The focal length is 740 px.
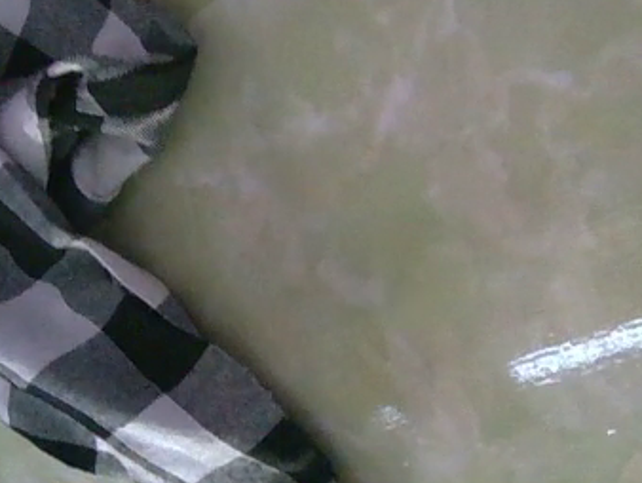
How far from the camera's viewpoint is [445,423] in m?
0.259

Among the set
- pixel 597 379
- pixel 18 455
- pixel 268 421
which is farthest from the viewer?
pixel 18 455

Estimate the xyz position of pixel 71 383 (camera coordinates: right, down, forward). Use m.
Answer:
(-0.094, 0.054, 0.293)

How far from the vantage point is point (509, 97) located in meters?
0.210

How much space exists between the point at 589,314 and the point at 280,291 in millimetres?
111

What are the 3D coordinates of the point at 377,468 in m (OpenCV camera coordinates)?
(0.022, 0.086, 0.281)

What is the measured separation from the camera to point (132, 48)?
9.93 inches

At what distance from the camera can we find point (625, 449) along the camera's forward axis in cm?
22.9

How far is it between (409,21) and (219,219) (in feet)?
0.341

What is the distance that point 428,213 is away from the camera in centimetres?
23.5

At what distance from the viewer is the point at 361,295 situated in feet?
0.847

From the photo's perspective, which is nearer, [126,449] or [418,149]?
[418,149]

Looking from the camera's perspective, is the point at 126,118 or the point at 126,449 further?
the point at 126,449

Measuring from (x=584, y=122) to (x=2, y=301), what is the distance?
9.09 inches

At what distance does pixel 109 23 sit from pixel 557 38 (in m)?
0.150

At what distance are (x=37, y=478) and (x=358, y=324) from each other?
0.219m

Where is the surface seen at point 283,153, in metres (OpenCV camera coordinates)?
(-0.012, -0.030, 0.254)

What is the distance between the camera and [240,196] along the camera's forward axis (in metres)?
0.269

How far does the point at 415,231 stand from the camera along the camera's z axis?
0.240 metres

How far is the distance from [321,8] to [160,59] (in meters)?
0.056

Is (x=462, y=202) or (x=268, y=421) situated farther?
(x=268, y=421)

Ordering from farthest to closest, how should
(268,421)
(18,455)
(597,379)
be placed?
(18,455), (268,421), (597,379)

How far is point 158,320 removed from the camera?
0.957 ft
